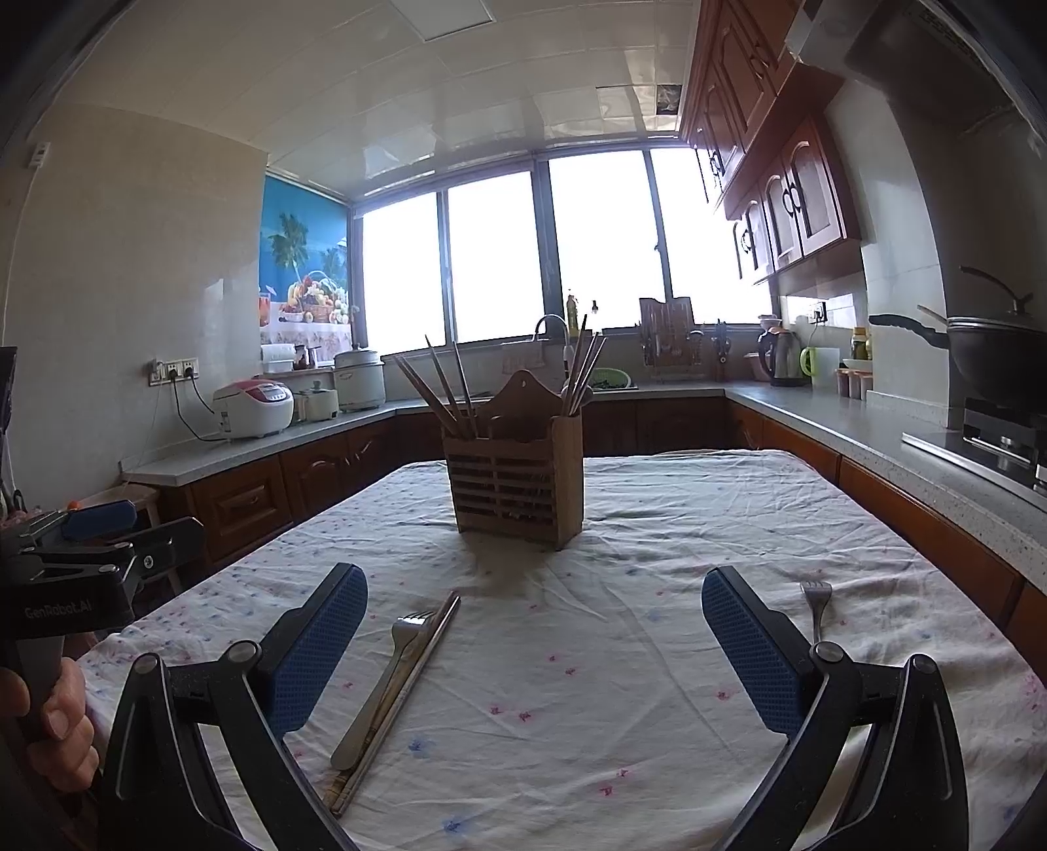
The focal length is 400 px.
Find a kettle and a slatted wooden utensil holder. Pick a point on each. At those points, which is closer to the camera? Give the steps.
Kettle: at (779, 347), depth ≈ 137.8 cm
Slatted wooden utensil holder: at (514, 486), depth ≈ 42.7 cm
Comparison: 42.7 < 137.8
Closer: slatted wooden utensil holder
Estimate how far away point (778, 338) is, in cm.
138.2
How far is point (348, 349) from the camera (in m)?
2.442
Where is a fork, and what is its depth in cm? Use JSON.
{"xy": [816, 592], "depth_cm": 24.2}
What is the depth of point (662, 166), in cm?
190.0
